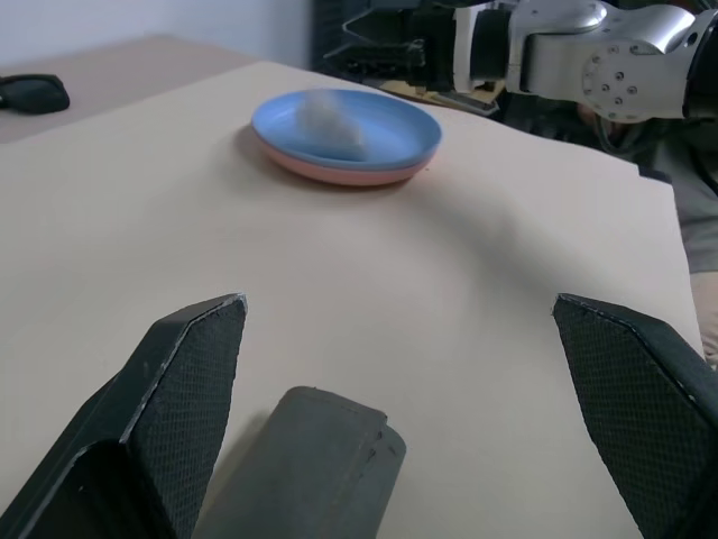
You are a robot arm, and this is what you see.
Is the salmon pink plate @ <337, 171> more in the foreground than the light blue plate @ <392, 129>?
yes
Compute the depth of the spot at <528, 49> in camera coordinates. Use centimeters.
31.1 cm or so.
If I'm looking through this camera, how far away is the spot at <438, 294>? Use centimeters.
Looks like 31.3 cm.
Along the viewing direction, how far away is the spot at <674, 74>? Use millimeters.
265 mm from the camera.
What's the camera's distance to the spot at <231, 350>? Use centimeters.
It's roughly 9.3 cm from the lens.
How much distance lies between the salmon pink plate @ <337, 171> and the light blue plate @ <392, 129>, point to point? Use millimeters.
I get 147 mm.
